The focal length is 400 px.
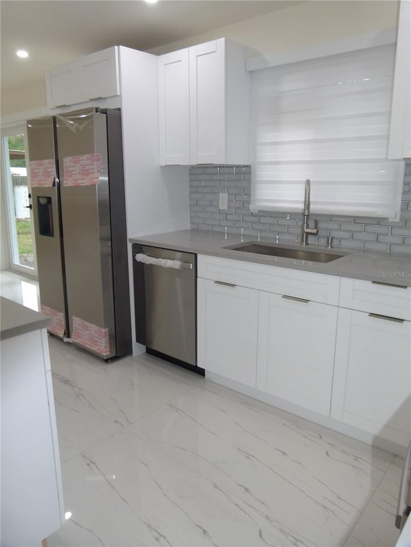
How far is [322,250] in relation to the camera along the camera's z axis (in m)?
2.64

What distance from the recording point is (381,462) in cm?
203

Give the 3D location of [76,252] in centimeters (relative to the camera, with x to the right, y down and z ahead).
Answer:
(-99, -16, 311)

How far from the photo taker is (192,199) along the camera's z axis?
11.3 feet

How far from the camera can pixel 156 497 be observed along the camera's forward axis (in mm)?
1815

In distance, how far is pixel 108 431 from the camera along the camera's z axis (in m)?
2.28

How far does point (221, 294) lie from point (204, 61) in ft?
5.14

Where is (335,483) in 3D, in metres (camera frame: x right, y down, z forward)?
(0.61, 0.99, 1.89)

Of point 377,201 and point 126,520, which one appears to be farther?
point 377,201

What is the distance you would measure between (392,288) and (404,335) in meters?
0.23

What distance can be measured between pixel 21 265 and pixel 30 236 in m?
0.50

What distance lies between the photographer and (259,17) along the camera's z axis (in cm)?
283

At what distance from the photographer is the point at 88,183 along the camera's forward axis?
2857 millimetres

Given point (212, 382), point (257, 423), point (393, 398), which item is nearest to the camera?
point (393, 398)

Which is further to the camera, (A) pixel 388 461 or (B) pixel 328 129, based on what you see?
(B) pixel 328 129

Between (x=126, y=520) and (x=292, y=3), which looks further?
(x=292, y=3)

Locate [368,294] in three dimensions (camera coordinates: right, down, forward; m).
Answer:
(0.80, 0.10, 1.98)

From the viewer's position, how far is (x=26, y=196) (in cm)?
554

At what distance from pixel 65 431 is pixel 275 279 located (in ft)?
4.83

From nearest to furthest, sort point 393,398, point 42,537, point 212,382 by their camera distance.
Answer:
point 42,537
point 393,398
point 212,382

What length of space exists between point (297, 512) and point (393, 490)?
490 mm

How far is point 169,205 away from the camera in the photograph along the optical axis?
3.30 meters

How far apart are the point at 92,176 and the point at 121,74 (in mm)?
723
